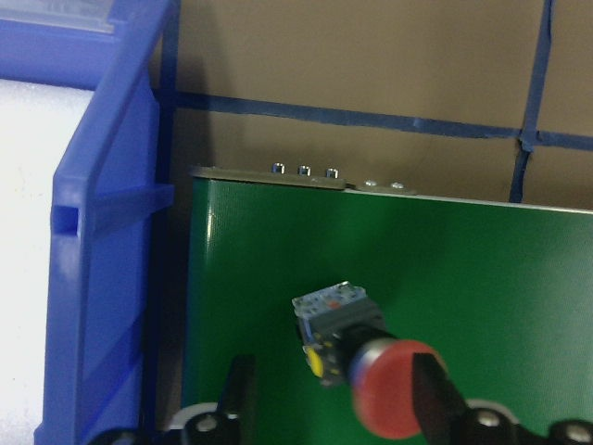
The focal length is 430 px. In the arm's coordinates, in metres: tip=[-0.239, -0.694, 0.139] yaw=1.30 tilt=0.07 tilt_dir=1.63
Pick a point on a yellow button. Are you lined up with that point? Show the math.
Yellow button: at (316, 363)
Where the gripper would land: (321, 343)
Offset right in the image ≈ -0.002 m
Offset up in the image ≈ -0.010 m
Image right, in the arm's axes = (cos(yaw), sin(yaw)) = (cos(1.30), sin(1.30)) = (0.267, 0.964)
Image up, in the arm's axes = (-sin(yaw), cos(yaw)) = (-0.964, 0.267)
Move = offset right × image right + offset up × image up = -0.002 × (0.267, 0.964) + (-0.010) × (-0.964, 0.267) = (0.009, -0.005) m
Target = tip + move = (-0.239, -0.694) + (0.009, -0.005) = (-0.230, -0.699) m
Length of the move = √(0.009² + (-0.005)²) = 0.010 m
Lined up (within 0.02 m)? 0.010 < 0.02, so yes
